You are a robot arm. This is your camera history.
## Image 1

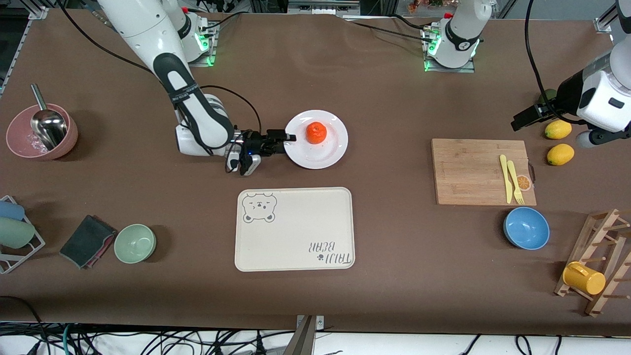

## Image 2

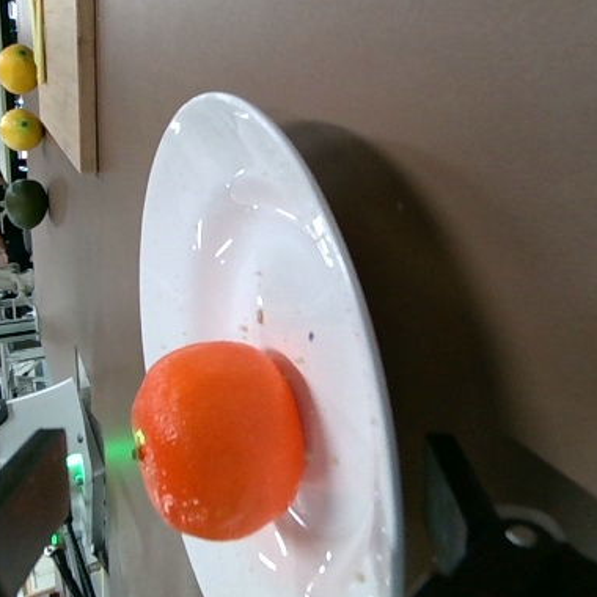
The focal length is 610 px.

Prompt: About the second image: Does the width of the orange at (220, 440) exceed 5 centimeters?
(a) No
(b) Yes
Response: b

